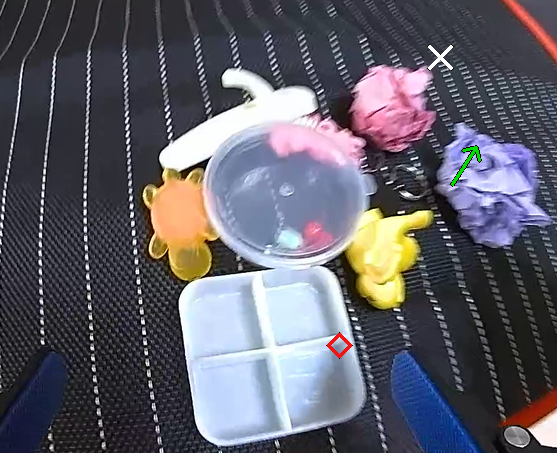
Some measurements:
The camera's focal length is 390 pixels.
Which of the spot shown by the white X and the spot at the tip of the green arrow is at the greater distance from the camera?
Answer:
the spot shown by the white X
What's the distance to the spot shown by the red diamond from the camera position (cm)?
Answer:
13.0cm
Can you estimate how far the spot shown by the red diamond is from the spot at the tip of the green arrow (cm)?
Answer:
11.7cm
